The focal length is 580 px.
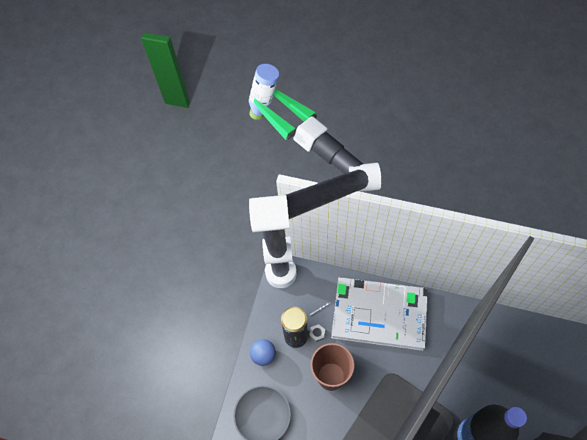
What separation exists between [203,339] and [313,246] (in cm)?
69.2

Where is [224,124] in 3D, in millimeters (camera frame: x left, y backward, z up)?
(299, -2497, 413)

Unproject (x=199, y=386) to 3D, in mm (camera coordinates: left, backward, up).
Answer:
(322, -1992, -574)

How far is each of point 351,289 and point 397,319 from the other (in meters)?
0.121

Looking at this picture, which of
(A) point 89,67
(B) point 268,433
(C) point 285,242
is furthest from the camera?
(A) point 89,67

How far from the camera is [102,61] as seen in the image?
2688mm

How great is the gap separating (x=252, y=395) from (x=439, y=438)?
1.292ft

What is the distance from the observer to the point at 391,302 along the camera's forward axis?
1305 millimetres

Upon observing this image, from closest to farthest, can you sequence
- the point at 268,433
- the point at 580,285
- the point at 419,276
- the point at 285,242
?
the point at 285,242
the point at 268,433
the point at 580,285
the point at 419,276

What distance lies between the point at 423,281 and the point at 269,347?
57.5cm

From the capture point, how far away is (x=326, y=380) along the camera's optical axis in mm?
1249

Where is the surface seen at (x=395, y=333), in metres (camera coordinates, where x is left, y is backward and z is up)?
(-0.225, -1.273, -0.249)

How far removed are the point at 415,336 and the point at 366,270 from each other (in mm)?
413

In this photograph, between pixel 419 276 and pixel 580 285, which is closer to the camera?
pixel 580 285

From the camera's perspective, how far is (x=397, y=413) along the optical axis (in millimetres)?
1206

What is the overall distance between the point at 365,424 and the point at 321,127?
61.8 cm

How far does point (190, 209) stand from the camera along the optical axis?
2312mm

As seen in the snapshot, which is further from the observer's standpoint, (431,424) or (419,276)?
(419,276)

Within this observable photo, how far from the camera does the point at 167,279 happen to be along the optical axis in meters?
2.177

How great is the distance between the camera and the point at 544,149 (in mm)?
2376

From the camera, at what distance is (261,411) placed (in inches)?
48.18

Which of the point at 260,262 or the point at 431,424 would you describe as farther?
the point at 260,262

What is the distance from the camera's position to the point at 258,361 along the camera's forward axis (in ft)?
4.049
